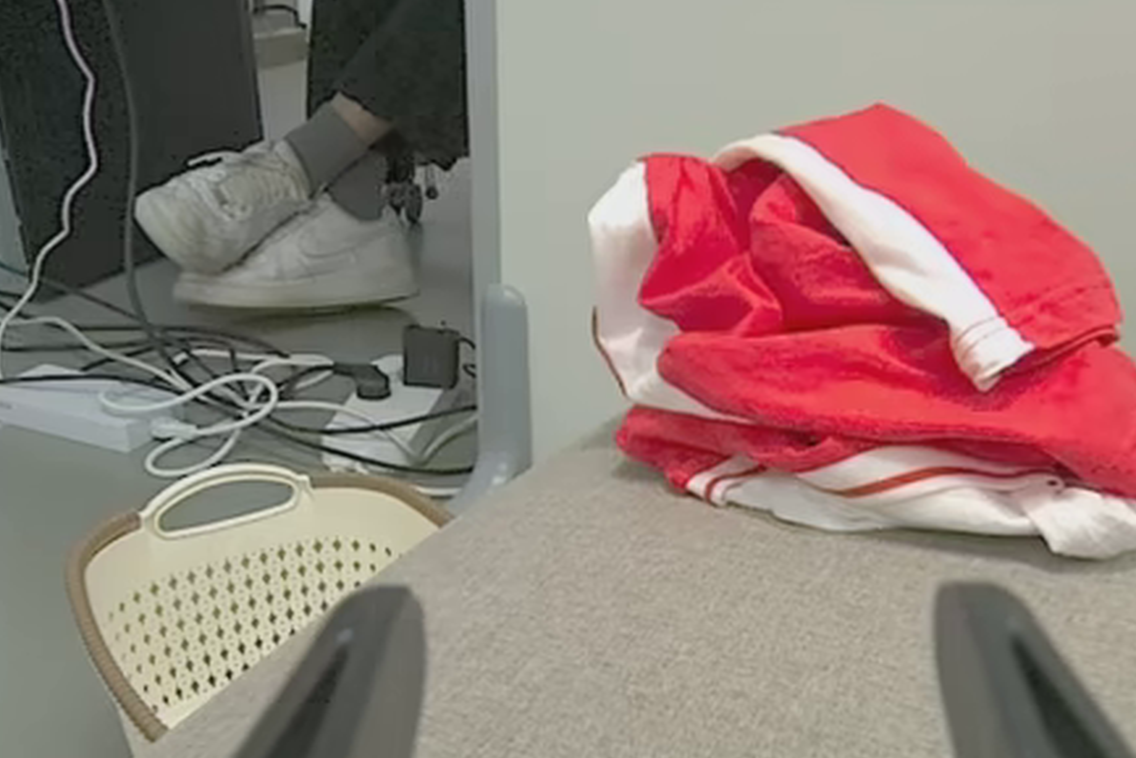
the garment seen at x=856, y=318, width
About 18.5 cm.
